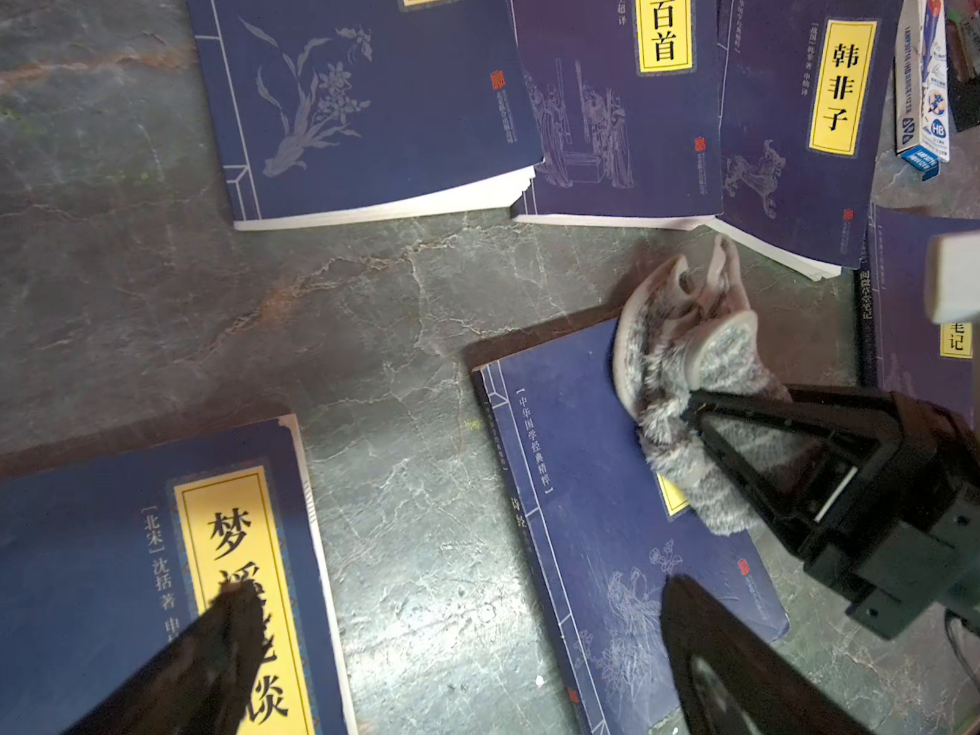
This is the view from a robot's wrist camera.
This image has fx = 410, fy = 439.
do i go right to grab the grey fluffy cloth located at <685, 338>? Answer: Yes.
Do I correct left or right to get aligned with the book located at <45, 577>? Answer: left
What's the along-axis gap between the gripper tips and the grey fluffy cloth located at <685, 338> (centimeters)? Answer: 13.2
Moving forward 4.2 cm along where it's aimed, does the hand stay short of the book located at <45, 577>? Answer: No.
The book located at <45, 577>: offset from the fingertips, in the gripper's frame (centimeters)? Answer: 13.4 left, 2.8 down, 2.6 forward
